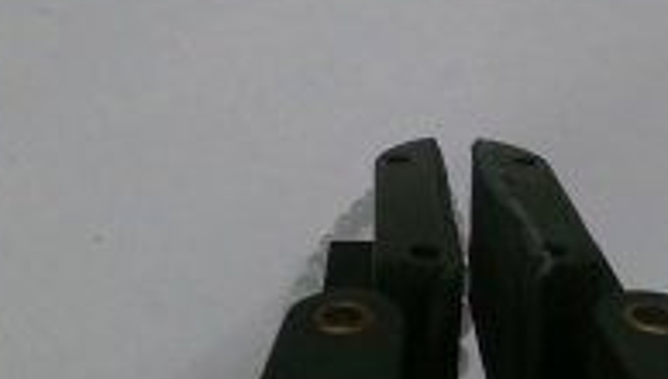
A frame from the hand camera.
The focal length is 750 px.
How far away does pixel x=56, y=291 sit from the point where this was shot?
1) 18.1 centimeters
2) 35.5 centimeters
1)
Using depth, how far is pixel x=394, y=111 from pixel x=356, y=49?
1) 4.9 centimeters
2) 2.2 centimeters
2)
Pixel x=607, y=177 — depth?
1) 29.9 centimeters
2) 98.1 centimeters
3) 16.5 centimeters
4) 54.1 centimeters
3)
Can you tell how far pixel x=631, y=315 is from the camera?
1) 3.6 centimeters
2) 7.3 centimeters
2)
If I drew a straight line from pixel x=607, y=177 to pixel x=208, y=149, how long would it be?
1) 9.7 centimeters
2) 5.4 centimeters
1)
Please compute the straight-line distance between pixel x=56, y=291 and pixel x=631, y=315.
1) 9.2 centimeters
2) 14.4 centimeters
2)
Along the viewing direction, how far away is pixel x=356, y=49?
1) 35.5 centimeters
2) 19.6 centimeters
2)
